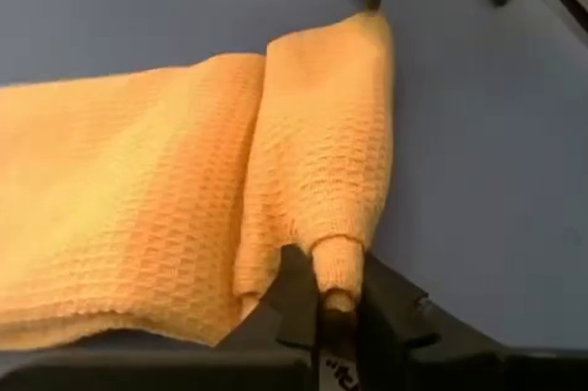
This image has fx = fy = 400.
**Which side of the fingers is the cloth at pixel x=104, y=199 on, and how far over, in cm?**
left 7.1 cm

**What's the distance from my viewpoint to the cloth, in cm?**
12.9 cm

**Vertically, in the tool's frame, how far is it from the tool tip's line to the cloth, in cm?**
up 1.3 cm

